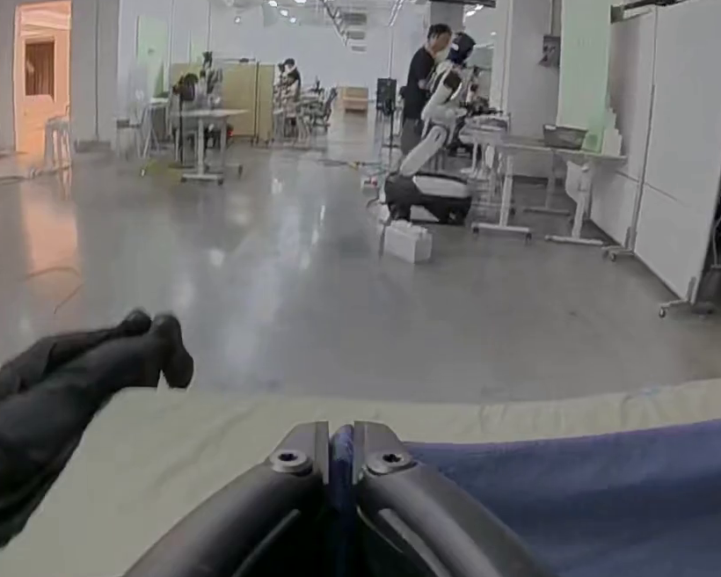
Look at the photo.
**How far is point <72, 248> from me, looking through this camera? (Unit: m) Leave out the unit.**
3.08

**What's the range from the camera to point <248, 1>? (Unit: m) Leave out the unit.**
6.43

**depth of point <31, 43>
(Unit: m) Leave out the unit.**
5.56

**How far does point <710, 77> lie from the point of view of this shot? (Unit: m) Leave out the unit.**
2.14

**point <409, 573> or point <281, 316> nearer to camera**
point <409, 573>

